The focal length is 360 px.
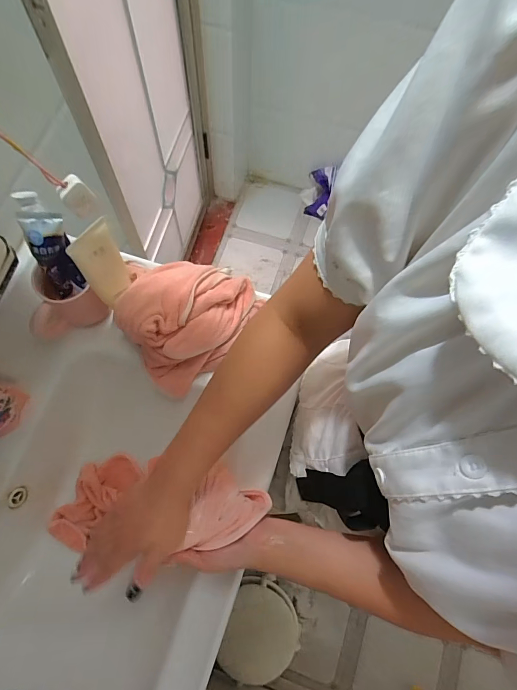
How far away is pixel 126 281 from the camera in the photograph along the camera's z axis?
1.677 ft

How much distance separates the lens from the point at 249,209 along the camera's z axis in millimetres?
1541

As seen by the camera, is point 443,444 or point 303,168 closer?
point 443,444

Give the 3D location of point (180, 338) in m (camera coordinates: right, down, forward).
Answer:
(-0.106, 0.000, 0.473)

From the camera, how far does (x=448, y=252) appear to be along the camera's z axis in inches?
7.30

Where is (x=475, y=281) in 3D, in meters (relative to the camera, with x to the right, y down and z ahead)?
(0.088, -0.022, 0.162)

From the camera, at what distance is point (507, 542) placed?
0.603 feet

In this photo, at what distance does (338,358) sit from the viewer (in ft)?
1.51

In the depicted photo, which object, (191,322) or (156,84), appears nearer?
(191,322)

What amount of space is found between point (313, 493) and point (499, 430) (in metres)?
0.27

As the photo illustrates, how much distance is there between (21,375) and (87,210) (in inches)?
9.88

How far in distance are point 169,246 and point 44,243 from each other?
0.91 m

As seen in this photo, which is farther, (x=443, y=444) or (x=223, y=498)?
(x=223, y=498)

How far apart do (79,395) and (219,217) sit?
112.3cm

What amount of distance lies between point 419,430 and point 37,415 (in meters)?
0.53

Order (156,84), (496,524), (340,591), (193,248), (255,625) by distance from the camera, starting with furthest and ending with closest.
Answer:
(193,248) > (156,84) > (255,625) > (340,591) > (496,524)

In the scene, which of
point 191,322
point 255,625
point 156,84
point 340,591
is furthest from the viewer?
point 156,84

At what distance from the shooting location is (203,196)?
146.2cm

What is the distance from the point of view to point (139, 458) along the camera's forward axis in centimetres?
58.4

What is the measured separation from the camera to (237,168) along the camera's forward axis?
1489 mm

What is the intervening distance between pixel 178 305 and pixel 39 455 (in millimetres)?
333

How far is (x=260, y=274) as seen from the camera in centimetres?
143.4

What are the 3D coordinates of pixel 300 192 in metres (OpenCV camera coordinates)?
(0.151, -0.562, 1.561)
